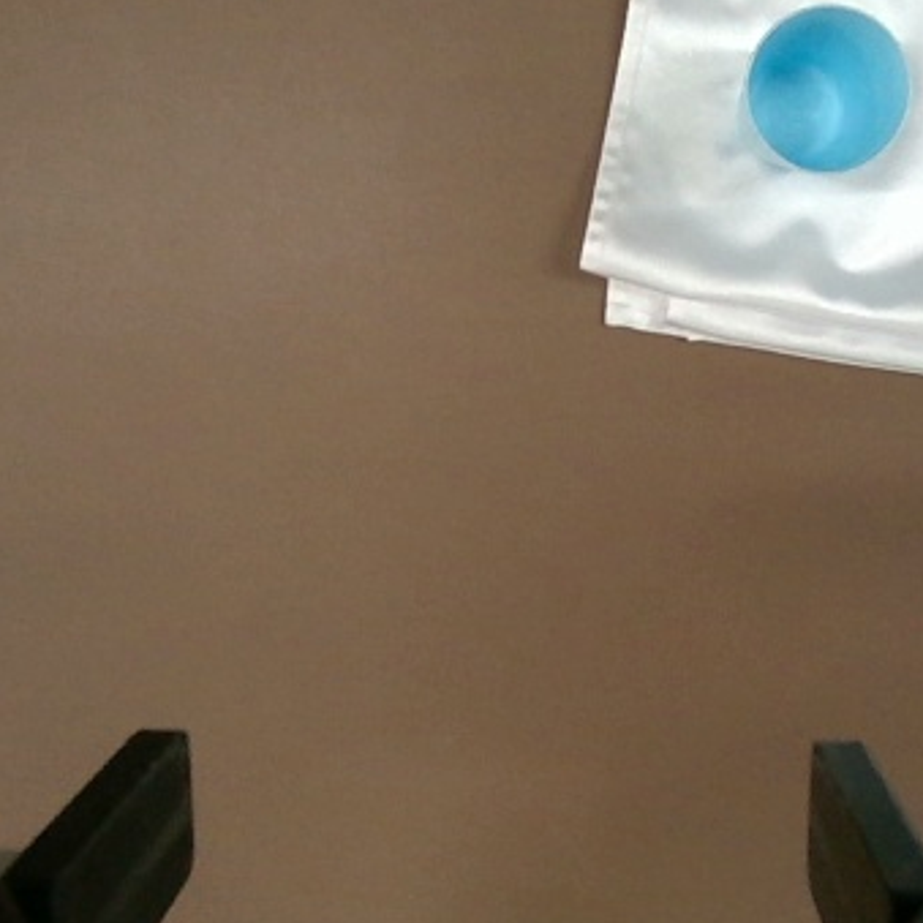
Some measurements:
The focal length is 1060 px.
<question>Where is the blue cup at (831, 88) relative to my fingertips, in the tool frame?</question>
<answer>You'd move 12.9 cm right, 17.1 cm up and 33.2 cm forward.</answer>
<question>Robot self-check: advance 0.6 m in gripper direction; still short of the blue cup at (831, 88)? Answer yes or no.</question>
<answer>no</answer>
